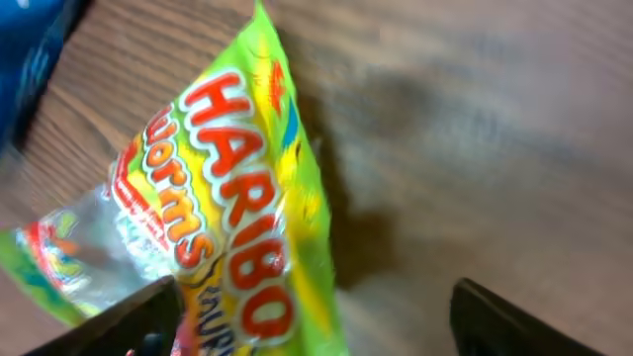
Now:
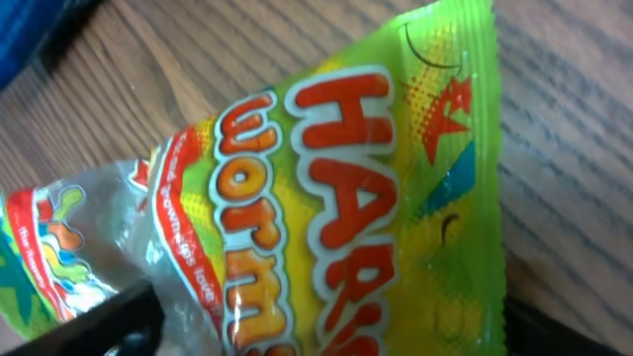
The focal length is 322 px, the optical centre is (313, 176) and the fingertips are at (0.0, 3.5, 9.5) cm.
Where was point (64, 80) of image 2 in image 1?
[32, 154]
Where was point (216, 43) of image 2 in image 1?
[126, 99]
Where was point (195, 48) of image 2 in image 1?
[113, 107]
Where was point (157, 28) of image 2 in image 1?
[85, 100]
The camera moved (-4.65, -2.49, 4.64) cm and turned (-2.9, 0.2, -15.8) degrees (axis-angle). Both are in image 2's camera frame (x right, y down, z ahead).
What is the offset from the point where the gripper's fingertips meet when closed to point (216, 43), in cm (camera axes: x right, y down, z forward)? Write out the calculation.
In image 1: (126, 99)
Lens distortion: small
Corrected for the turn = (126, 99) rotated by (2.9, -0.2, 15.8) degrees = (152, 32)
Shift in x = 152 - 216 = -64 px
Pixels from centre = 152 - 313 = -161 px
Depth = (focal length * move right - pixels from centre * move ahead) / shift = (322 * (-4.65) - (-161) * 4.64) / (-64) = (-1497.3 - (-747.04)) / (-64) = -750.26 / (-64) = 11.7 cm
Right of the camera = (x - centre x) * depth / focal length = (216 - 313) * 11.7 / 322 = -3.5 cm
Down from the camera = (y - centre y) * depth / focal length = (43 - 176) * 11.7 / 322 = -4.8 cm
From the fingertips = (right, down, depth) - fingertips = (-3.5, -4.8, 11.7) - (0.0, 3.5, 9.5) = (-3.5, -8.3, 2.2) cm
Between the fingers? no
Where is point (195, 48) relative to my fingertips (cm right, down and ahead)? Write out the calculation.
In image 1: (113, 107)
Lens distortion: small
Corrected for the turn = (113, 107) rotated by (2.9, -0.2, 15.8) degrees = (137, 36)
Shift in x = 137 - 195 = -58 px
Pixels from centre = 137 - 313 = -176 px
Depth = (focal length * move right - pixels from centre * move ahead) / shift = (322 * (-4.65) - (-176) * 4.64) / (-58) = (-1497.3 - (-816.64)) / (-58) = -680.66 / (-58) = 11.7 cm
Right of the camera = (x - centre x) * depth / focal length = (195 - 313) * 11.7 / 322 = -4.3 cm
Down from the camera = (y - centre y) * depth / focal length = (48 - 176) * 11.7 / 322 = -4.7 cm
From the fingertips = (right, down, depth) - fingertips = (-4.3, -4.7, 11.7) - (0.0, 3.5, 9.5) = (-4.3, -8.2, 2.2) cm
Between the fingers? no
